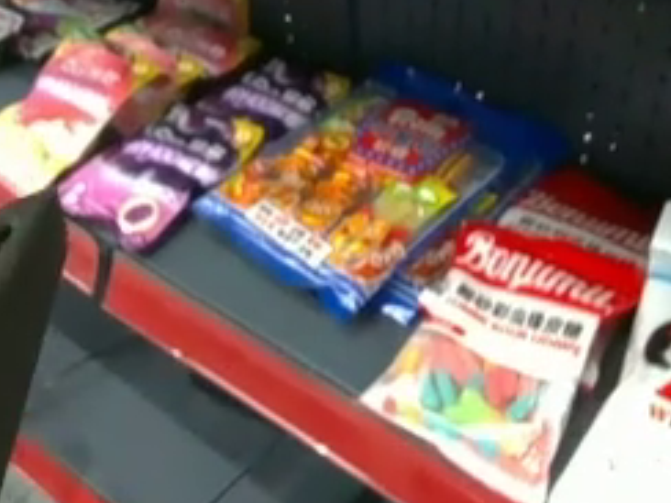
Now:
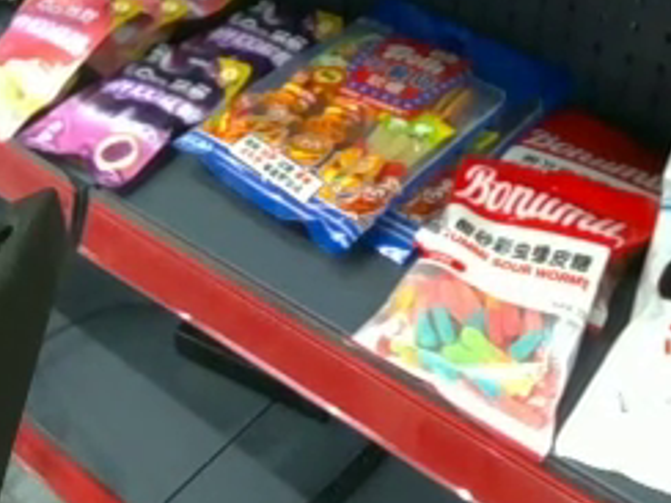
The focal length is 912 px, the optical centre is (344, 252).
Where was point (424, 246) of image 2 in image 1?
[427, 309]
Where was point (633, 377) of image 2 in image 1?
[621, 439]
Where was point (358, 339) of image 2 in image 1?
[366, 399]
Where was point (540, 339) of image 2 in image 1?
[534, 401]
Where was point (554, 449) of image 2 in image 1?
out of view
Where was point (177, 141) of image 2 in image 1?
[195, 204]
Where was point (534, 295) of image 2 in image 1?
[529, 360]
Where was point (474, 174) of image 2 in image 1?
[474, 240]
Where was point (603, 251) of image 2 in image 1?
[594, 319]
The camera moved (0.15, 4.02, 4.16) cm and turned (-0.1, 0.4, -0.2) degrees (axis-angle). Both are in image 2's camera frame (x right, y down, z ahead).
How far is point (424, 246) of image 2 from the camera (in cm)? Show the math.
Same point in image 1: (427, 309)
Lens distortion: small
Without the rotation = (427, 309) rotated by (0.1, -0.4, 0.2) degrees = (420, 308)
Disparity in y = 308 - 246 = 62 px
Pixels from centre = 308 - 252 = 56 px
Depth = (focal length * move down - pixels from centre * move ahead) / disparity = (912 * 4.02 - 56 * 4.16) / 62 = (3666.24 - 232.96) / 62 = 3433.28 / 62 = 55.4 cm
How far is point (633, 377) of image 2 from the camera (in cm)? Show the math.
Same point in image 1: (621, 439)
Lens distortion: small
Without the rotation = (621, 439) rotated by (0.1, -0.4, 0.2) degrees = (613, 438)
Disparity in y = 438 - 377 = 61 px
Pixels from centre = 438 - 252 = 186 px
Depth = (focal length * move down - pixels from centre * move ahead) / disparity = (912 * 4.02 - 186 * 4.16) / 61 = (3666.24 - 773.76) / 61 = 2892.48 / 61 = 47.4 cm
